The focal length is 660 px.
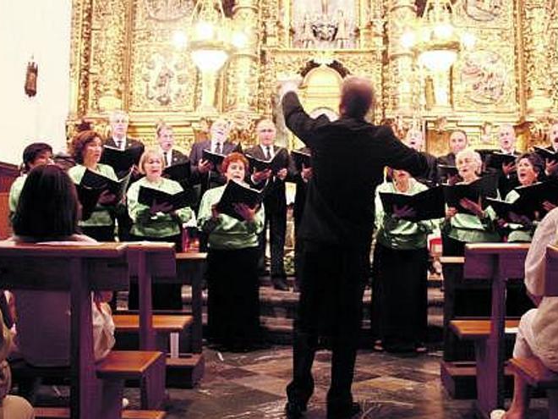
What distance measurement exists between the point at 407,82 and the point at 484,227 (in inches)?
206

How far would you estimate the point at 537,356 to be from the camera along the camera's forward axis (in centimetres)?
278

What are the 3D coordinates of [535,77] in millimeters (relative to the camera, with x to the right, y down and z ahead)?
(3899, -2006, 9884)

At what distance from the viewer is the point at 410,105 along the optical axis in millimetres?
9938

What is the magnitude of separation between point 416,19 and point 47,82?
18.5 feet

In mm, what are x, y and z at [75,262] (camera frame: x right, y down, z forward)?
(-776, 204, 2572)

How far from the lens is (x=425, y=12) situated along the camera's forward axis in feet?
31.9

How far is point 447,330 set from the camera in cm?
417

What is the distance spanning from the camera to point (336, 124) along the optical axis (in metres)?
3.41

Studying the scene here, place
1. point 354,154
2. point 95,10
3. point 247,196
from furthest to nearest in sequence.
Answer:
point 95,10 → point 247,196 → point 354,154

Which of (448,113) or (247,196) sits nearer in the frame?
(247,196)

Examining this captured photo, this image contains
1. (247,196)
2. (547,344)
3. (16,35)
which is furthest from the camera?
(16,35)

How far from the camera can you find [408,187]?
5.45 meters

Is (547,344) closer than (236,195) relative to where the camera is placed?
Yes

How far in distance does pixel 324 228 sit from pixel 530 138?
728 cm

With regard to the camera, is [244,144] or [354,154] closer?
[354,154]

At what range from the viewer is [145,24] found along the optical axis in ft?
35.1

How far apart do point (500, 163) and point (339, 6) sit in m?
5.72

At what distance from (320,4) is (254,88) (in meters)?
1.82

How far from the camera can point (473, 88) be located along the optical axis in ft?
33.3

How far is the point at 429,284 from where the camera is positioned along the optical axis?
7.16 m

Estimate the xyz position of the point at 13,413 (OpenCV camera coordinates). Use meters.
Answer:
(-0.78, 0.60, 2.00)

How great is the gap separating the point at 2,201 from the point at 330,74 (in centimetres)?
516
